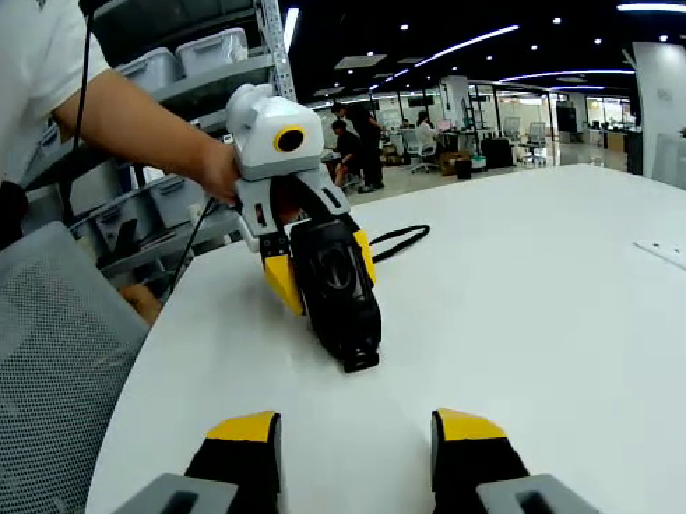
What's the 3D distance point [481, 164] to point [535, 221]?
Options: 855.4 cm | 199.2 cm | 412.8 cm
412.8 cm
Would you say point [535, 221] lies more than 60 cm from where the camera is?
Options: No | Yes
No
Is point [481, 164] more in the foreground than point [477, 351]?
Options: No | Yes
No
How far does the camera sit from point [259, 254]?
Options: 44.3 cm | 151.7 cm | 23.9 cm | 81.9 cm
44.3 cm
Which lies at the greater depth: point [261, 324] or point [428, 194]?
Options: point [261, 324] | point [428, 194]
point [428, 194]
